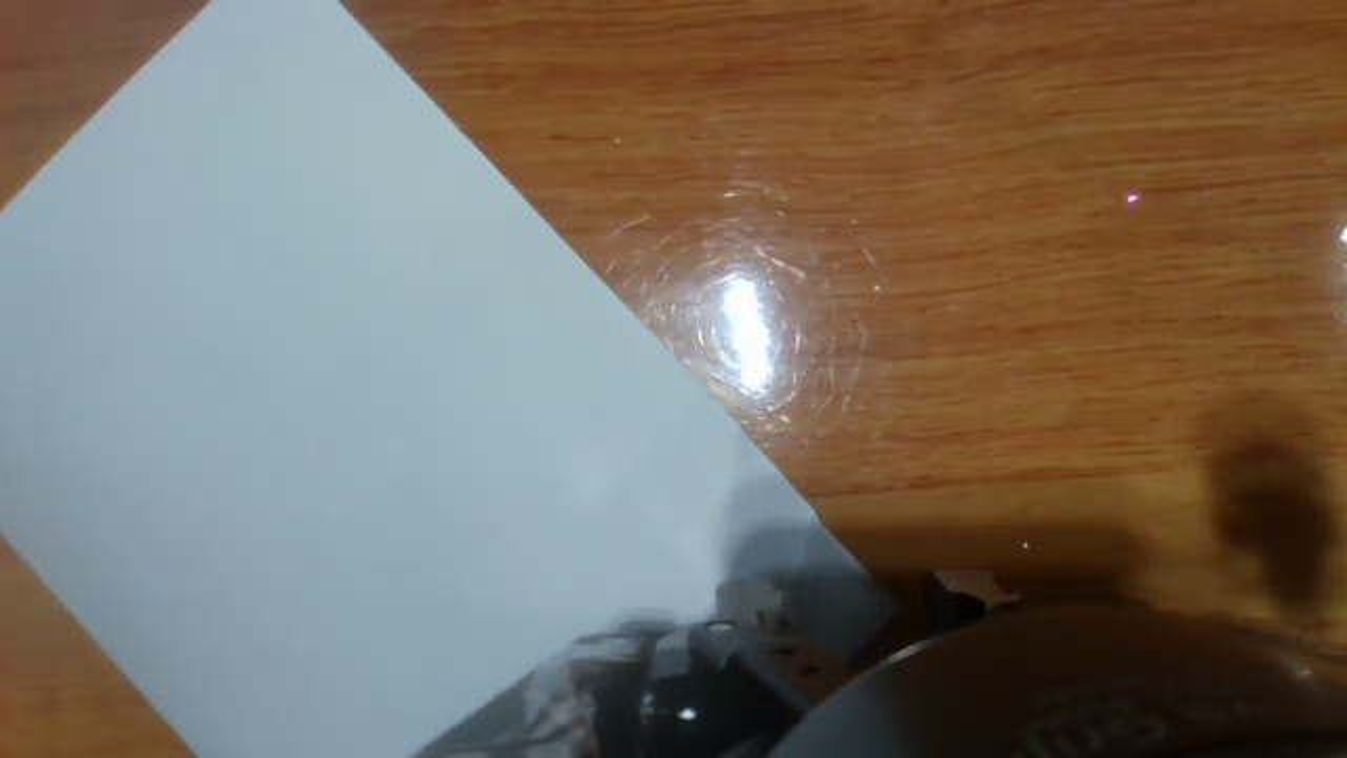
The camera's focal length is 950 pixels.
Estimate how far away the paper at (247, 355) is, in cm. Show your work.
Real size ≈ 17.6 cm
Endpoints: (59, 156), (536, 661)
Apparent size = √((536 − 59)² + (661 − 156)²) = 695 px
Distance = focal length × real size / apparent size = 950 × 17.6 / 695 = 24.1 cm
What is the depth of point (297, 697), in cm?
23.0
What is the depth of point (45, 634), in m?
0.237
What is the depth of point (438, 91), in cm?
23.7
